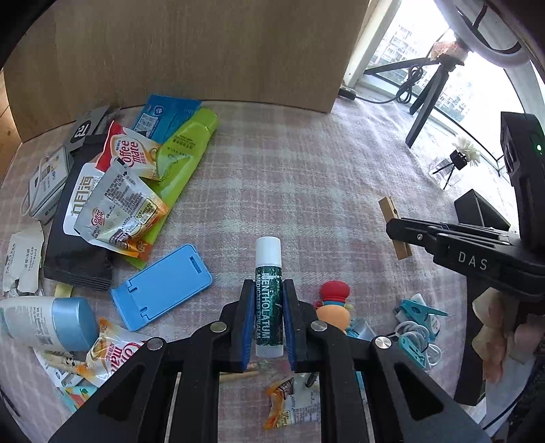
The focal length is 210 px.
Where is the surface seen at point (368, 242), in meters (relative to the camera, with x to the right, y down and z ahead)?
(0.093, 0.010, 0.181)

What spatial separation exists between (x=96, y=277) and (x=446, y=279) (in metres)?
0.359

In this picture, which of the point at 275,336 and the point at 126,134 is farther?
the point at 126,134

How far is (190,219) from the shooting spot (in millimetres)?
159

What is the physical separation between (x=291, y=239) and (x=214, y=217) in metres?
0.064

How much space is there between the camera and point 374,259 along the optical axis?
17.6 cm

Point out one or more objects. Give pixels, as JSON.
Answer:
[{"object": "black pouch", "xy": [72, 245]}]

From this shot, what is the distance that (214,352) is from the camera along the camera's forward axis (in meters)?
0.064

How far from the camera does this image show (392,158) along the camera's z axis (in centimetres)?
23.7

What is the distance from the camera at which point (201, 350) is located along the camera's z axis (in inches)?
2.44

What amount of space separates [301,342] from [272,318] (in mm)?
33

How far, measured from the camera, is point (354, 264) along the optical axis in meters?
0.171

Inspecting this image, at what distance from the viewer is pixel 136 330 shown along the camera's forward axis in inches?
4.69

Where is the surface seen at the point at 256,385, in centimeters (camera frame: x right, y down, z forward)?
(-1.0, 11.3, 12.3)

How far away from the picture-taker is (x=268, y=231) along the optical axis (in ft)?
0.549

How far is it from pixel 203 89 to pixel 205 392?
0.268m

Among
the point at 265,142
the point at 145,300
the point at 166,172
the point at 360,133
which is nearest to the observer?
the point at 145,300

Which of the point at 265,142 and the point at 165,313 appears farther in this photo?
the point at 265,142
